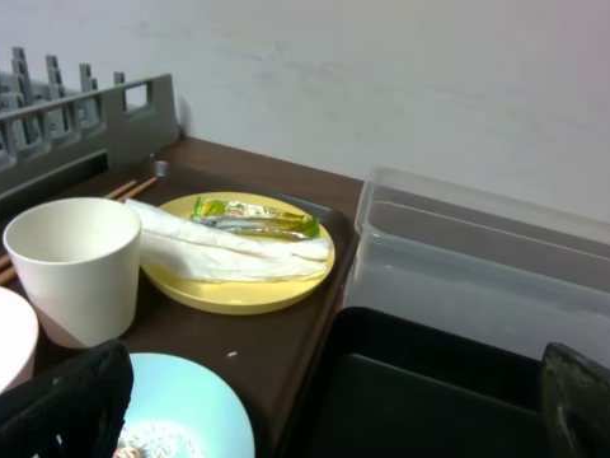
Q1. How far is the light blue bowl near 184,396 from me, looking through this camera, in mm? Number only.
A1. 238

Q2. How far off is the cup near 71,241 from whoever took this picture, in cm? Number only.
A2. 28.6

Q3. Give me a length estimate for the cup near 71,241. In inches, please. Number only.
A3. 3.9

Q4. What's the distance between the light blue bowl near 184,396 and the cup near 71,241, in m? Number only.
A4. 0.139

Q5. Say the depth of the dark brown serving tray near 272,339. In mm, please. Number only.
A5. 318

